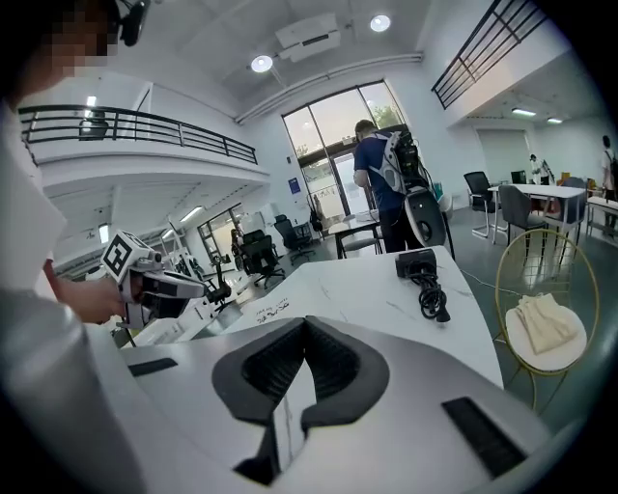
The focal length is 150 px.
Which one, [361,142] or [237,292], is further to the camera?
[237,292]

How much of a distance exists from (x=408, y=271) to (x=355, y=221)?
149.0cm

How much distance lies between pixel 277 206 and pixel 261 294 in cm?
313.4

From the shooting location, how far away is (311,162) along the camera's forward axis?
167.40 inches

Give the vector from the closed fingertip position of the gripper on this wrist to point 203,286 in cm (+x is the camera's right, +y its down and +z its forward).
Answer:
(-16.2, 1.6, 10.0)

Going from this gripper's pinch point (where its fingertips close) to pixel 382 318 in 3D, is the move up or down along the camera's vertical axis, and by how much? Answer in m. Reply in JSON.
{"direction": "down", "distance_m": 0.125}

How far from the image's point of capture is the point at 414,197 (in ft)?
2.862

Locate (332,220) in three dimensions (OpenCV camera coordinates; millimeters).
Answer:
(839, -749, 4535)

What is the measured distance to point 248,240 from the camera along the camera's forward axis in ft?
7.037

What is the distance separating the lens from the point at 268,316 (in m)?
0.386

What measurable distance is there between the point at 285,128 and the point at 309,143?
3.191 ft

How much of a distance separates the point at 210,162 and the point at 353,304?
3489mm

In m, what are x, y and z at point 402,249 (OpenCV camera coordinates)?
(0.819, 0.045, 1.114)

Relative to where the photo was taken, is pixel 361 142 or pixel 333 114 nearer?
pixel 361 142

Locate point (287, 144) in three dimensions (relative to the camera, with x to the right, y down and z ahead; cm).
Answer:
(-60.5, -322.7, 415.9)

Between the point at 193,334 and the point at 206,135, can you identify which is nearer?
the point at 193,334

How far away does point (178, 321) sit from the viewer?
85.64 inches

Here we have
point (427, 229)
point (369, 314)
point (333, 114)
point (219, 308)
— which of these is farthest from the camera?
point (333, 114)

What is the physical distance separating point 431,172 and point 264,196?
5.203 m

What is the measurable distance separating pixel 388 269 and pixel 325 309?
0.886 feet

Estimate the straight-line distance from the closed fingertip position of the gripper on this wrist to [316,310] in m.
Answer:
0.356

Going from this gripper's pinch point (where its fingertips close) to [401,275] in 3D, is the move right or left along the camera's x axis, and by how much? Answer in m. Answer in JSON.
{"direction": "right", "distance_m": 0.302}

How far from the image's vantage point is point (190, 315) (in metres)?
2.279

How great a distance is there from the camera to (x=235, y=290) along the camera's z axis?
3093 mm

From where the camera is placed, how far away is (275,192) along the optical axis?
15.152 ft

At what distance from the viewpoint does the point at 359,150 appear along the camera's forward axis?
3.287 feet

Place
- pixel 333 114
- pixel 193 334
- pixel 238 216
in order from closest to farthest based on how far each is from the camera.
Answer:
pixel 193 334, pixel 333 114, pixel 238 216
